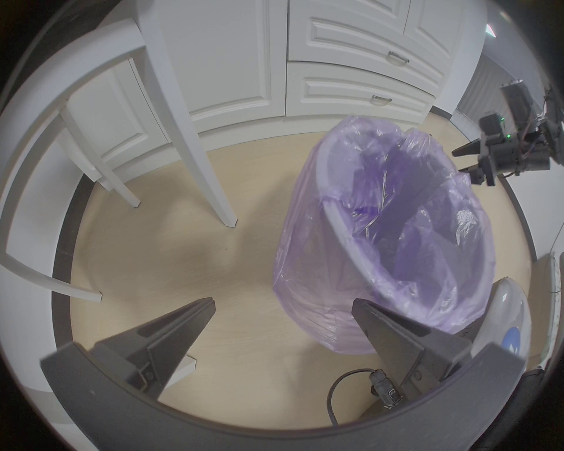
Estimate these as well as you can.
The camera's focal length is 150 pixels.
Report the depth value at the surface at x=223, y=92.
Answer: The camera is 32.6 cm from the surface at x=223, y=92.
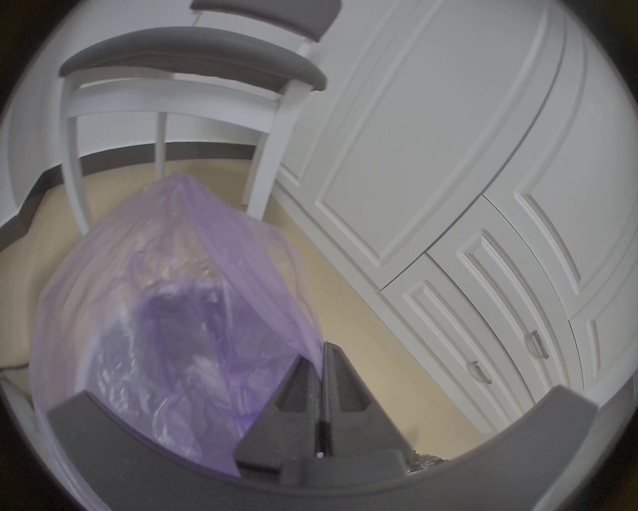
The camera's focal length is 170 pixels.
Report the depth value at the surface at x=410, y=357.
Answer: The camera is 47.0 cm from the surface at x=410, y=357.
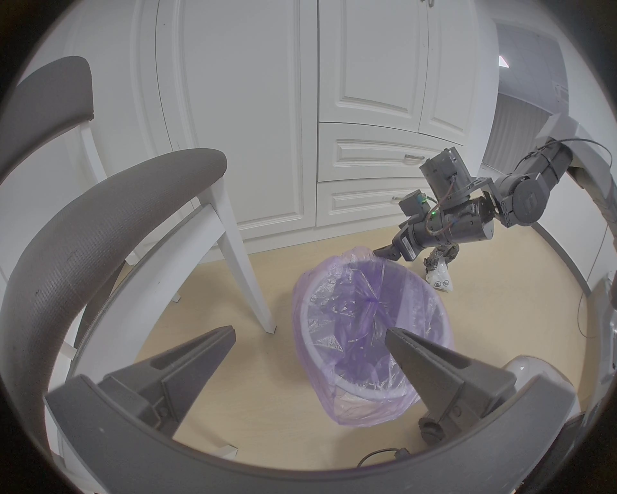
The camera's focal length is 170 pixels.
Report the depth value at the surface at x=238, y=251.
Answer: The camera is 22.3 cm from the surface at x=238, y=251.
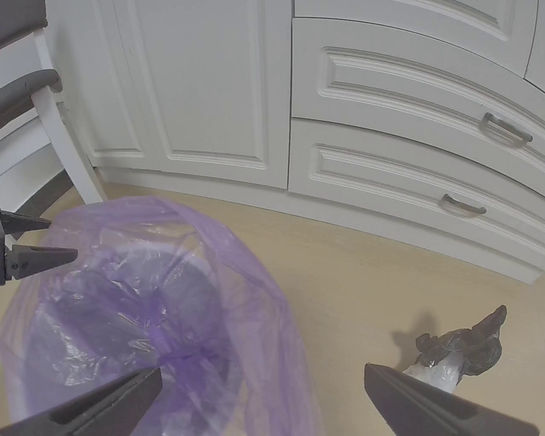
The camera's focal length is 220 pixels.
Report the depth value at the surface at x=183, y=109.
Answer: The camera is 49.3 cm from the surface at x=183, y=109.
